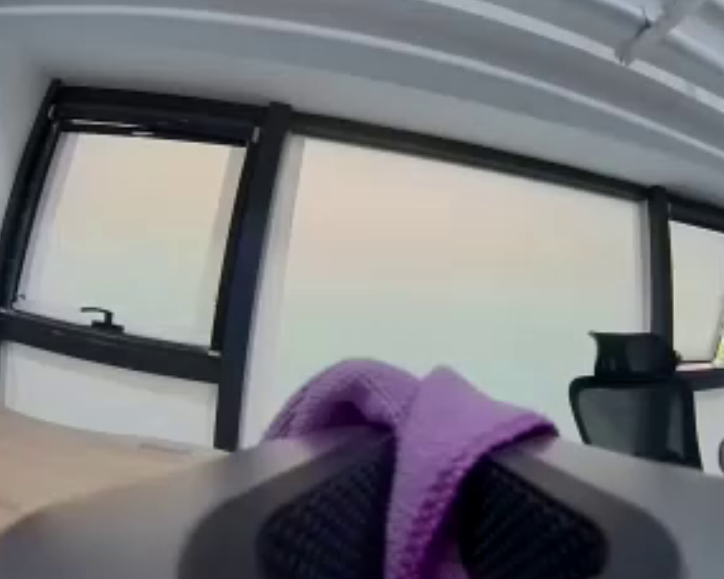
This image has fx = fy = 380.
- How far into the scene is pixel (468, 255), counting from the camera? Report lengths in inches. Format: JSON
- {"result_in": 55.4}
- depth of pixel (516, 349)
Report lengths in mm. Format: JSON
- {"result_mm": 1401}
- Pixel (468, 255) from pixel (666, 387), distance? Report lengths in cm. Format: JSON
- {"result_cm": 84.2}
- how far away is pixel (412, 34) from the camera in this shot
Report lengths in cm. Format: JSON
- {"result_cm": 105.7}
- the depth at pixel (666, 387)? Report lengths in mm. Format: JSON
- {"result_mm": 1013}
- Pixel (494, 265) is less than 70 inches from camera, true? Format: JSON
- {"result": true}
